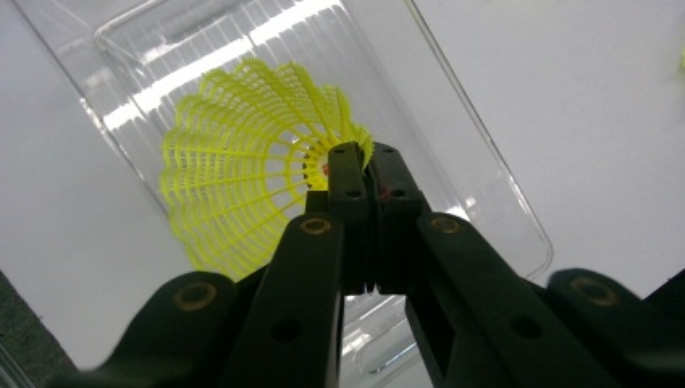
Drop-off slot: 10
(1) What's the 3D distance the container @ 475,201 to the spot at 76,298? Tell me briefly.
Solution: The distance from the container @ 475,201 to the spot at 76,298 is 27.8 cm.
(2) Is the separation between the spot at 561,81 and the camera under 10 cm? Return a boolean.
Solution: false
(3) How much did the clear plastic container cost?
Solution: The photo doesn't show what the container cost, so I can't tell.
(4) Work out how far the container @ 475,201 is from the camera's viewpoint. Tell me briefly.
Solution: The estimated depth of the container @ 475,201 from the camera is 26.0 cm.
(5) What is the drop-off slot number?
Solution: The drop-off slot number is 10.
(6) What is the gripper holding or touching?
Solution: The gripper is at the narrow end of a yellow shuttlecock and appears to be holding it.
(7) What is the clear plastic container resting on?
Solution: On a white surface.
